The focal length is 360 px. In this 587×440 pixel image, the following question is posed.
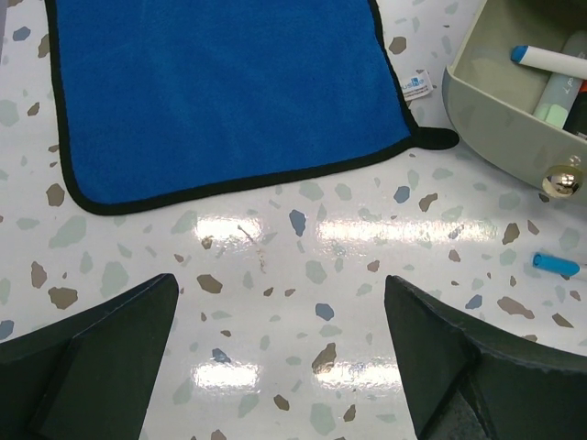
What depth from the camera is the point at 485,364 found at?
0.07 m

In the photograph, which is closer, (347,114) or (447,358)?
(447,358)

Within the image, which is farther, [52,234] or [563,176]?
[52,234]

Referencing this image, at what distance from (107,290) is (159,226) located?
63 millimetres

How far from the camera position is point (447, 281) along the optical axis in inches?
11.29

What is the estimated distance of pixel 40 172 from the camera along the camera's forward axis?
11.41 inches

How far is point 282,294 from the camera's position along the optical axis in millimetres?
282

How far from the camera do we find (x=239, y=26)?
1.011ft

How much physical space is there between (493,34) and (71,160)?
13.49 inches

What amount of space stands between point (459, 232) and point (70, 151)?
0.33 meters

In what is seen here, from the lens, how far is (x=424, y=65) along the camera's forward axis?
31.3 centimetres

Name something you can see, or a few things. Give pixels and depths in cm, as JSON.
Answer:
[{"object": "open grey drawer", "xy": [486, 120], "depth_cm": 23.2}, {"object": "blue cloth", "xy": [220, 92], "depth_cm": 29.9}, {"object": "pale green marker", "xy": [552, 98], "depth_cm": 27.2}]

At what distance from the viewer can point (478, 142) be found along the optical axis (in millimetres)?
257

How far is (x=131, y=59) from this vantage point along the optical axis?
0.30 m

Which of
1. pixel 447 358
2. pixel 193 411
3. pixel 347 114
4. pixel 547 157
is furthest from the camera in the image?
pixel 347 114

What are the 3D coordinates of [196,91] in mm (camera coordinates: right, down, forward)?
(-86, -110, 298)

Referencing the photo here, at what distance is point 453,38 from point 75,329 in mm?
357

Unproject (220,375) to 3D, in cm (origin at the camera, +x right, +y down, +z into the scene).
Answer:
(-6.0, 11.6, 27.2)
